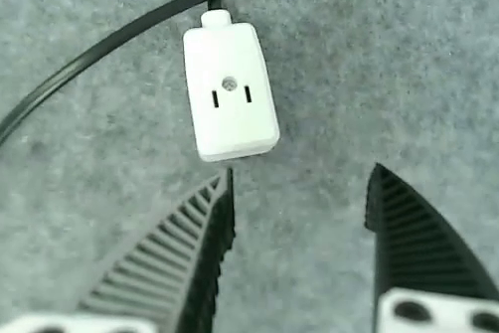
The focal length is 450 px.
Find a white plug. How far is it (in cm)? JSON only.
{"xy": [235, 119], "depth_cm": 15.7}
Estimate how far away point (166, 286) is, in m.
0.084
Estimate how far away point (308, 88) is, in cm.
19.0
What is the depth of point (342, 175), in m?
0.193
